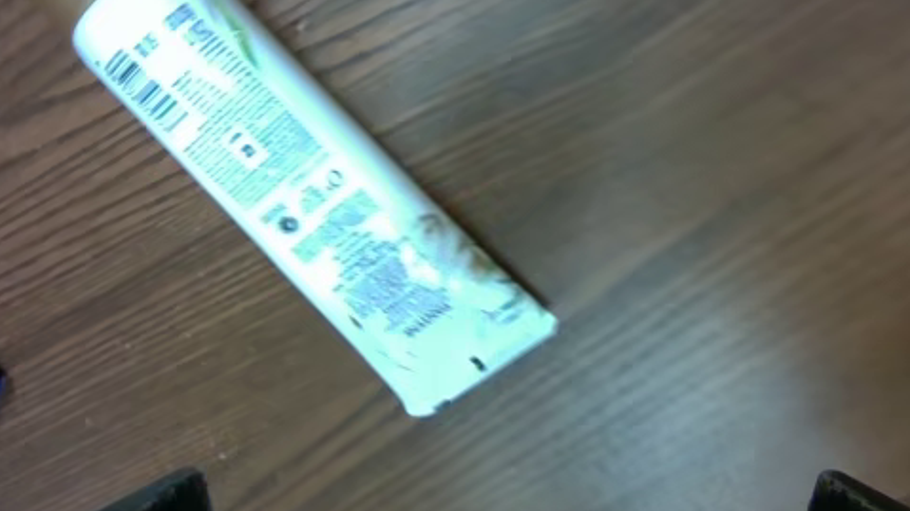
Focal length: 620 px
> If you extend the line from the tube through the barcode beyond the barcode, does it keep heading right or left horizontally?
left
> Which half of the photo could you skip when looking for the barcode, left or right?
right
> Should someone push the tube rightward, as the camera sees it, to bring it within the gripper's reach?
yes
